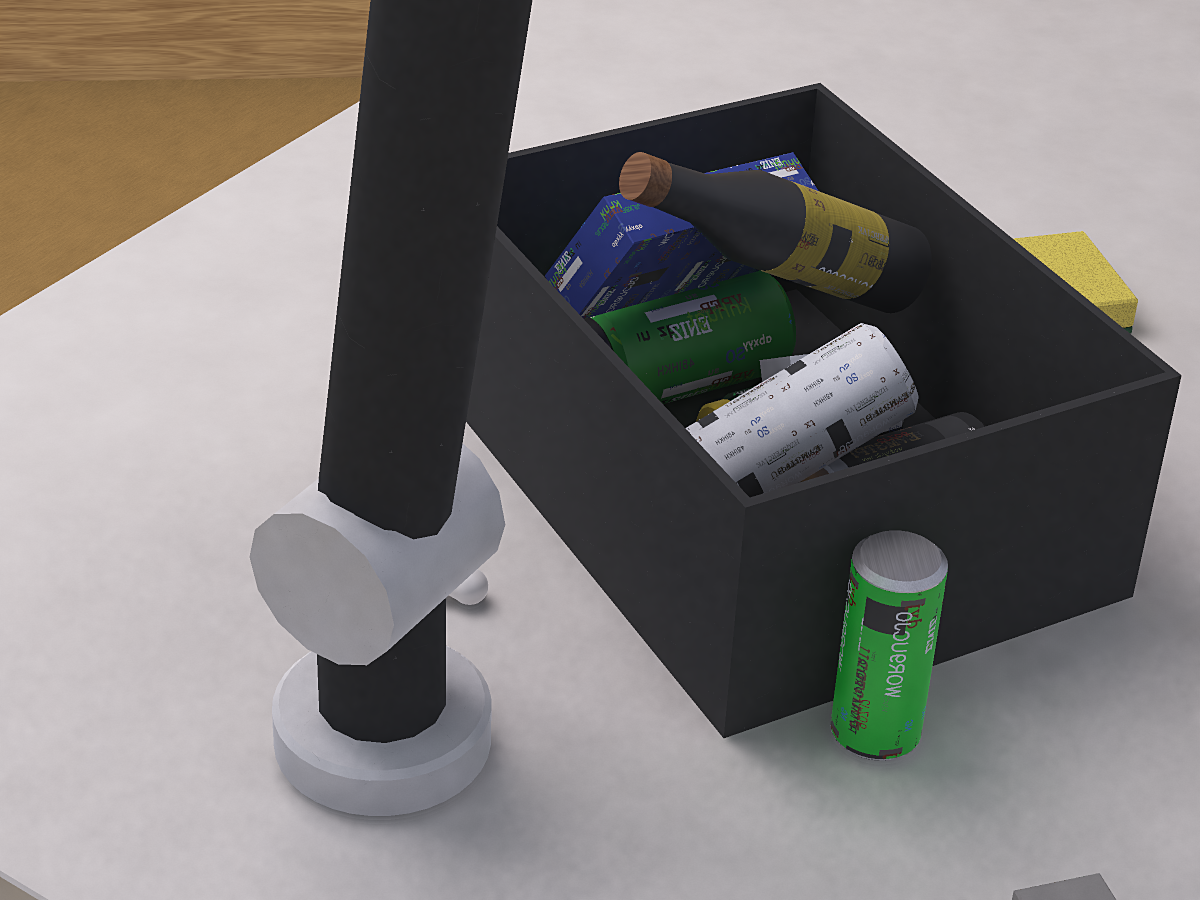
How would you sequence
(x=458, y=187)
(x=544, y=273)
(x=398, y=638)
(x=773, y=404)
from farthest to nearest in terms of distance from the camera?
(x=544, y=273) → (x=773, y=404) → (x=398, y=638) → (x=458, y=187)

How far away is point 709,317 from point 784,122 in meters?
0.165

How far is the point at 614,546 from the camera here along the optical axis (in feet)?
4.862

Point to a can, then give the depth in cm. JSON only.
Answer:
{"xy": [888, 644], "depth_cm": 134.4}

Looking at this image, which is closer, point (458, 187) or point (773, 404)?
point (458, 187)

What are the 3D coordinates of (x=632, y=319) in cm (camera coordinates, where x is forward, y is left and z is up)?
(162.4, -2.2, 8.7)

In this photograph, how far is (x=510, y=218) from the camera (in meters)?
1.635

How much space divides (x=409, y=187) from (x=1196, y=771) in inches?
23.79

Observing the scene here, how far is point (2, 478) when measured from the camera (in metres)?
1.584

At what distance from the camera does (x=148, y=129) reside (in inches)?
151.19

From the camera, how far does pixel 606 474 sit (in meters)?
1.465

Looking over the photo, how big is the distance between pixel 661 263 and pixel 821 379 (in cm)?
15.0

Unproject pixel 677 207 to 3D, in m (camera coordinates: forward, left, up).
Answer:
(1.486, -0.048, 0.149)

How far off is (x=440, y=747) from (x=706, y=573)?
17.9 cm

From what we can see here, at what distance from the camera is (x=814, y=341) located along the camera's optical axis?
174.6cm

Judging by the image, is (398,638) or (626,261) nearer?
(398,638)

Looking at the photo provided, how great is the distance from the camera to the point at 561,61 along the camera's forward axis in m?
2.087

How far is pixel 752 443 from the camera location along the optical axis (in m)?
1.474
